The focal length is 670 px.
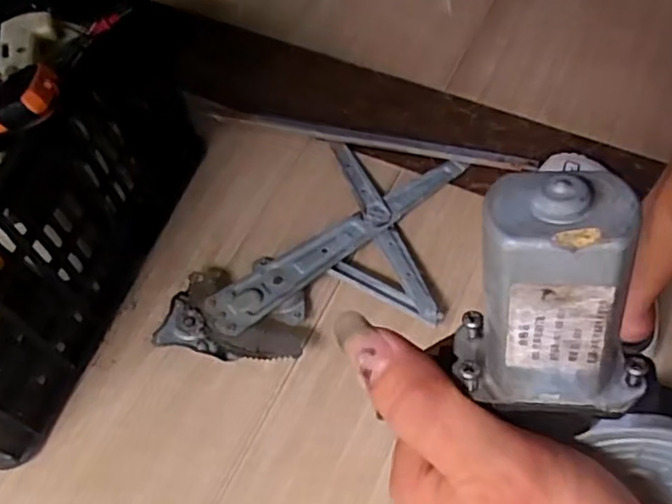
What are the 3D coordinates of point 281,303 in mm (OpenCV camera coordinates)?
(-65, 61, 797)

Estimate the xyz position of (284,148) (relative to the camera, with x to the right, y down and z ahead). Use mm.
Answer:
(-71, -145, 936)

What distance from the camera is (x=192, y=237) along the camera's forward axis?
2.888ft

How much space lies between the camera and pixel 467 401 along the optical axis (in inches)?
7.76

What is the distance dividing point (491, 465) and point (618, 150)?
811mm

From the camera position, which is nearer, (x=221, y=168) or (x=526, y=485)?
(x=526, y=485)

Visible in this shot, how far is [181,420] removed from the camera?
2.564ft

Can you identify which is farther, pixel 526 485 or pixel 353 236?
pixel 353 236

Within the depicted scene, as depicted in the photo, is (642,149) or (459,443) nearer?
(459,443)

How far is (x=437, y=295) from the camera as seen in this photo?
817mm

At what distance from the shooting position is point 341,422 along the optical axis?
76.8cm

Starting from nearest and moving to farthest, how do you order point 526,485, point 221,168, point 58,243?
point 526,485 < point 58,243 < point 221,168

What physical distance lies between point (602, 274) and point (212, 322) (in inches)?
25.73

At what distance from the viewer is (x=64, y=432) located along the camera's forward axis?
774 mm

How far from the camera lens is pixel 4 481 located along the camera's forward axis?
742mm

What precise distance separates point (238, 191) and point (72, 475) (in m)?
0.399

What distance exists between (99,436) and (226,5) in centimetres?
94.6

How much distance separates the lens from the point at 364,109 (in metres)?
0.965

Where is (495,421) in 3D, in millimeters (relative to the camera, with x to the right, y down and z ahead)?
(47, 50, 194)

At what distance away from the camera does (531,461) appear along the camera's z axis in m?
0.189

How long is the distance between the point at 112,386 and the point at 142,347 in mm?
55

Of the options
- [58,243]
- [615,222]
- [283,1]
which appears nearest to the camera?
[615,222]

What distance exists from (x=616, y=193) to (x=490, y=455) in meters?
0.082
